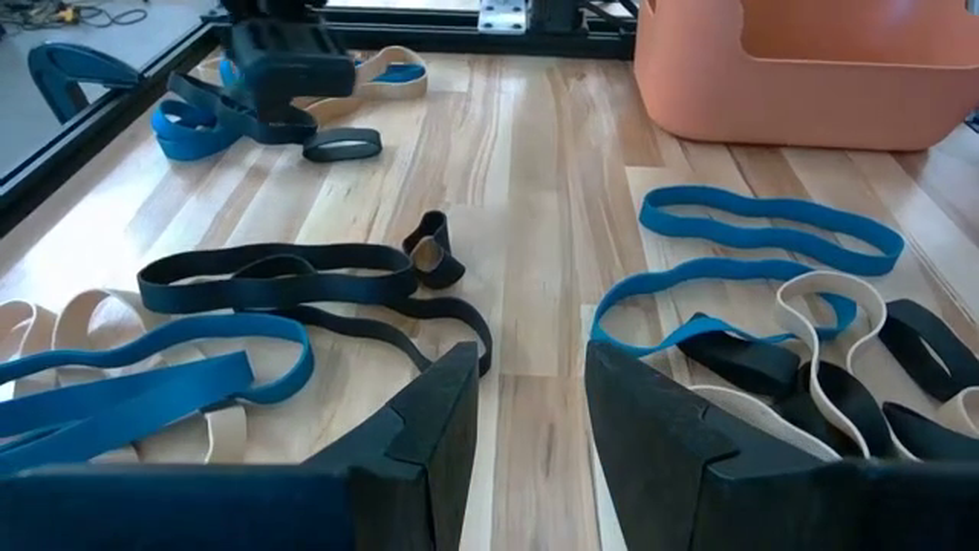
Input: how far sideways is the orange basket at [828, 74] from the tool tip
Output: Right 22.5 cm.
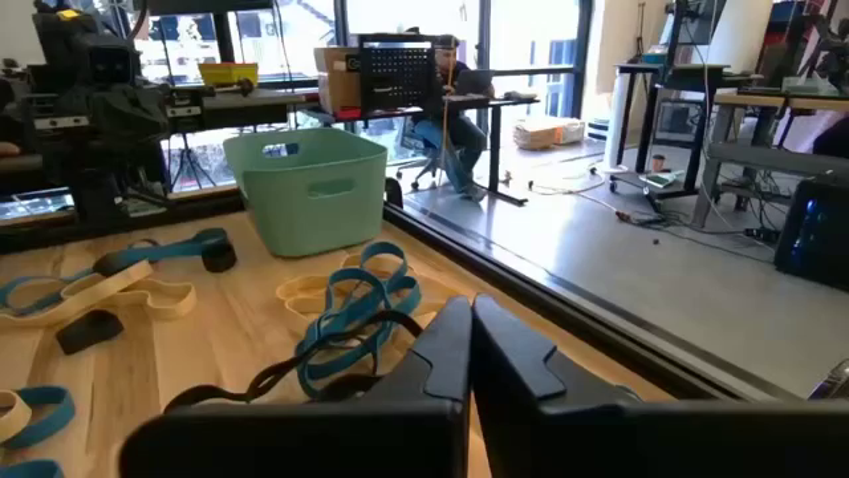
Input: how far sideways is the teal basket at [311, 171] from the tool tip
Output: Left 14.9 cm.
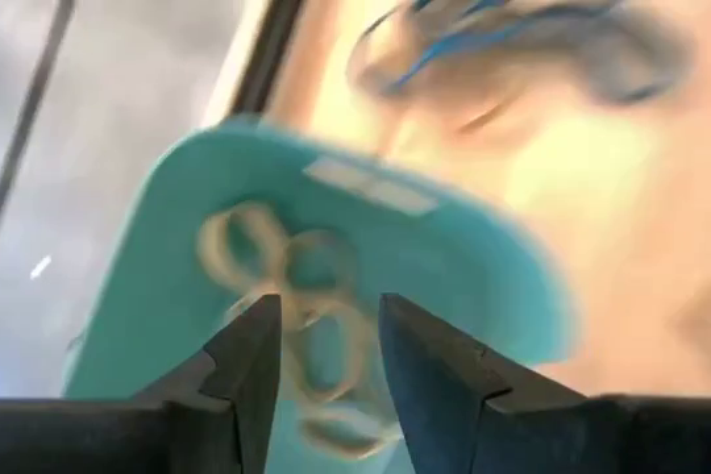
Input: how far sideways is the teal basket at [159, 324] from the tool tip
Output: Left 9.0 cm.
